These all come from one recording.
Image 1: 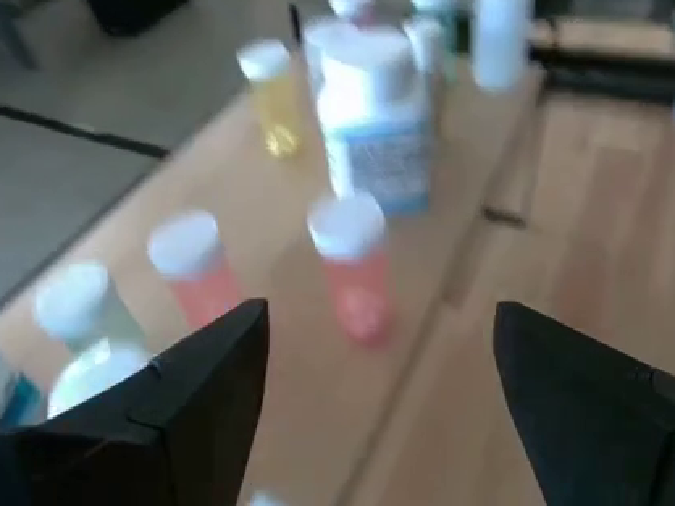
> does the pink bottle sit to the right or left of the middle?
left
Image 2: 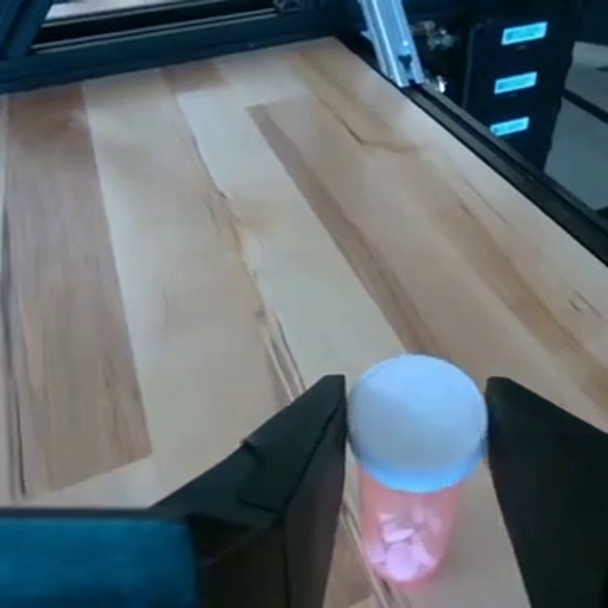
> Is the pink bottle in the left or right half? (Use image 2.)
right
